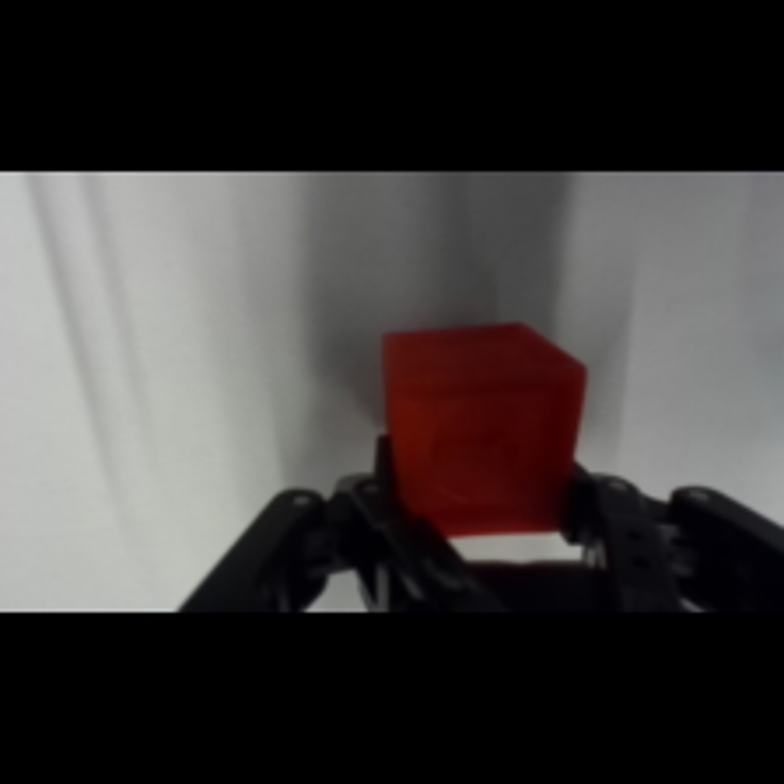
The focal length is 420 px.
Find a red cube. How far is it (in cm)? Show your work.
Location: (484, 421)
Edge pixels: (390, 430), (575, 430)
Apparent span = 575 - 390 = 185 px
True span ≈ 5.2 cm
Depth = focal length * true span / apparent span = 420 * 5.2 / 185 = 11.8 cm
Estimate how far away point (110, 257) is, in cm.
16.6
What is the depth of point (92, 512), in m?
0.196
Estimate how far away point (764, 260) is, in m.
0.166
